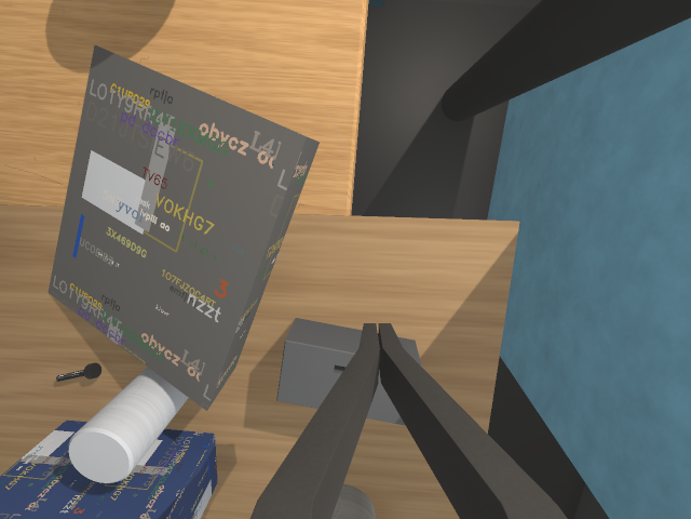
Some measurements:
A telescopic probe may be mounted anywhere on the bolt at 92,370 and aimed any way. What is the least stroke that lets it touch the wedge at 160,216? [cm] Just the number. 3
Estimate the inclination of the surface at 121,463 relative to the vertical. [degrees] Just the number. 90
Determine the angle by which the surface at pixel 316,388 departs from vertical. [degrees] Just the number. 90
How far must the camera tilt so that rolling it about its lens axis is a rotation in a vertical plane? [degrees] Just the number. 74
